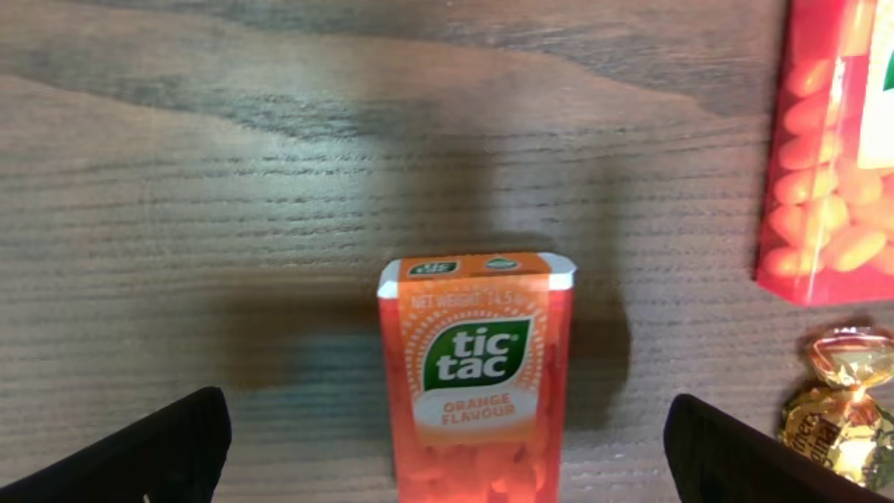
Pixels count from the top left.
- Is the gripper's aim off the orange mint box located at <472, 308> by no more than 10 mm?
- No
